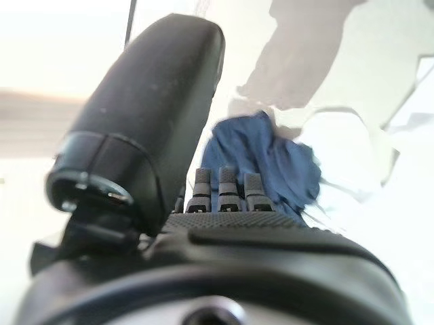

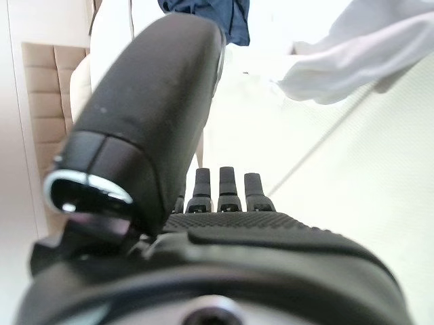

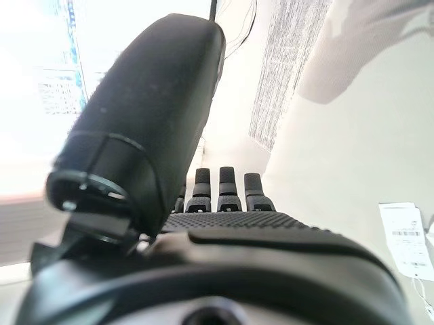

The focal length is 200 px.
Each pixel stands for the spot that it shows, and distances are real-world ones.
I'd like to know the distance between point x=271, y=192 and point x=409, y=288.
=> ~14.8in
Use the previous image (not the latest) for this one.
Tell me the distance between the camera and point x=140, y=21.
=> Somewhere near 29.0in.
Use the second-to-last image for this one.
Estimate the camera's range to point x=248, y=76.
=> It's about 15.6in away.
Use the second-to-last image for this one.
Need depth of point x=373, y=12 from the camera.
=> Point x=373, y=12 sits about 8.8in away.
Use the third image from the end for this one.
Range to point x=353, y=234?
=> 11.2in.
